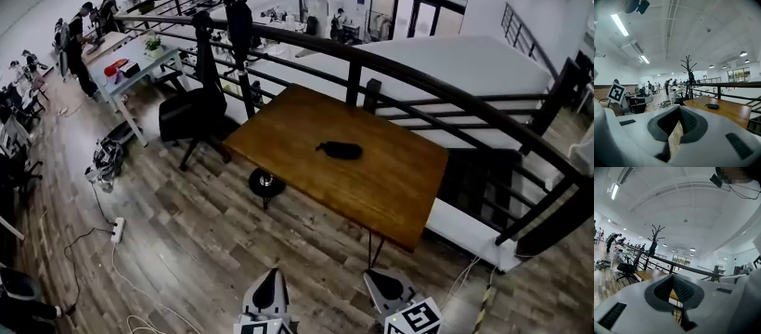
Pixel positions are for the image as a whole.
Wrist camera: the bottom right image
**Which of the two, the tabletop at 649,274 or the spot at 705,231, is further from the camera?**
The spot at 705,231.

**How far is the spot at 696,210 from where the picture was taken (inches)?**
Approximately 84.6in.

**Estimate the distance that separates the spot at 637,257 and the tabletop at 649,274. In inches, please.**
Approximately 32.3in.

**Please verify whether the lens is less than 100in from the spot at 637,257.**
Yes.

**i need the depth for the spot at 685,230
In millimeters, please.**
Approximately 4051mm.

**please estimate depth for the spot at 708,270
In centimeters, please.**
Approximately 232.4cm.

